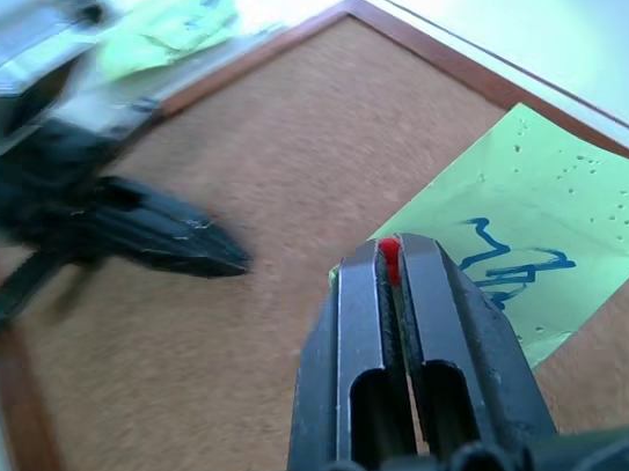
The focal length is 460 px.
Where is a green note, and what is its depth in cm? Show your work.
Position in the image: (549, 220)
Edges: (474, 144), (616, 288)
Span in the image = √((616 - 474)² + (288 - 144)²) = 202 px
Actual span ≈ 5.6 cm
Distance from the camera = focal length × actual span / span in the image = 460 × 5.6 / 202 = 12.8 cm
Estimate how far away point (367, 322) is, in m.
0.071
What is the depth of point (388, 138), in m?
0.257
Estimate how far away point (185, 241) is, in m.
0.205
